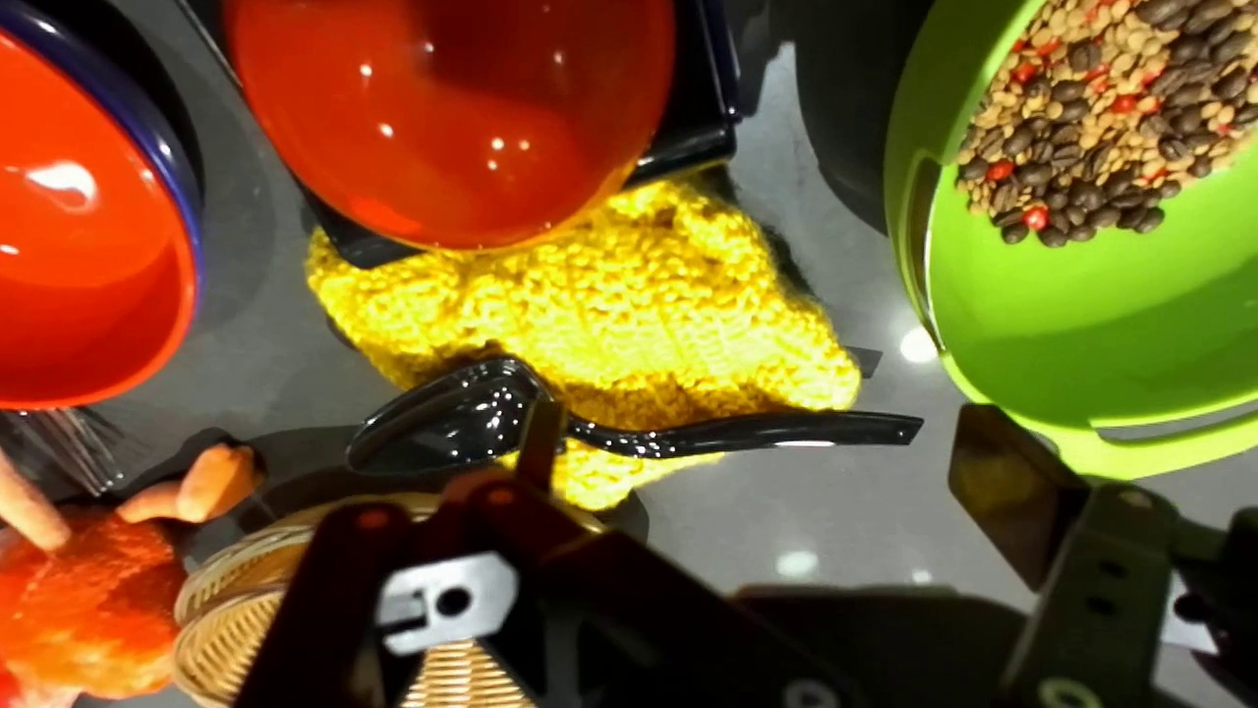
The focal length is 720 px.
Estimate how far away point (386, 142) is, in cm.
14.0
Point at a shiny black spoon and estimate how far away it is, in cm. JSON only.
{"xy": [452, 424], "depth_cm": 26.5}
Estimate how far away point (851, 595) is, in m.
0.096
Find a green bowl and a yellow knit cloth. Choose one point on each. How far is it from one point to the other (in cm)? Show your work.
Green bowl: pixel (1094, 332), depth ≈ 26.5 cm
Yellow knit cloth: pixel (644, 308), depth ≈ 23.0 cm
Offset in the image plane ≈ 16.6 cm
Depth offset = 26.5 − 23.0 = 3.5 cm
Straight-line distance = √(offset in the image plane² + depth offset²) = √(16.6² + 3.5²) = 17.0 cm
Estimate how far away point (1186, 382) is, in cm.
24.4
